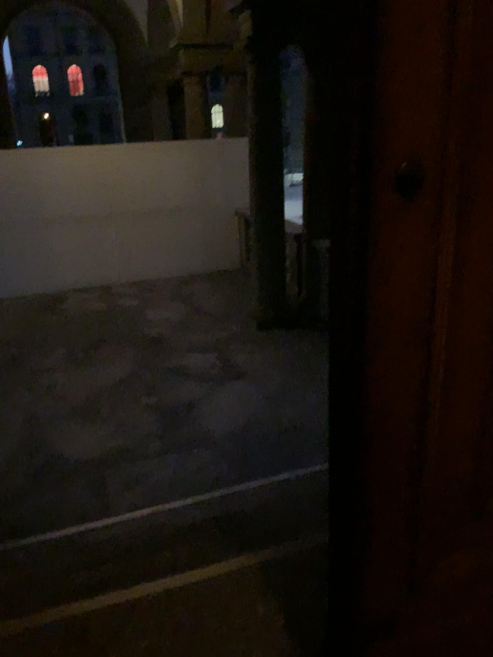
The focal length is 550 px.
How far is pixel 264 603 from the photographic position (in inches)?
72.8

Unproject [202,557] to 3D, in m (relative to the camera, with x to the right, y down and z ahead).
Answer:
(-0.17, 0.94, 2.18)

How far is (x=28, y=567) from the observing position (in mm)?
2461

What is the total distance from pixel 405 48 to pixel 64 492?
356 cm

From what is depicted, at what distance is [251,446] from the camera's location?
4.16 meters

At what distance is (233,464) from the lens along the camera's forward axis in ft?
12.9

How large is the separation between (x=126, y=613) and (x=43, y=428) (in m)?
3.05

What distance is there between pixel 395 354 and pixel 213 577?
1.27 m

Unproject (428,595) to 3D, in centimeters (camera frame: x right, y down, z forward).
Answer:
(48, 72, 143)

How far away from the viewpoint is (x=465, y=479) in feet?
4.48

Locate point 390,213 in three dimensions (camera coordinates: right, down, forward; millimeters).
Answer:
(274, -205, 1035)

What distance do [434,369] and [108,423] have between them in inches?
152

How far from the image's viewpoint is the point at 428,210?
41.9 inches

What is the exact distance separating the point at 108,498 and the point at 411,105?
3.30 m

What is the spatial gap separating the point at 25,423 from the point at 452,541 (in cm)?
407

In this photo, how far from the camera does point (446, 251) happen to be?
1100 millimetres

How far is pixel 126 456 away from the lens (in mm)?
4121

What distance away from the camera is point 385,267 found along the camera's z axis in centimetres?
107
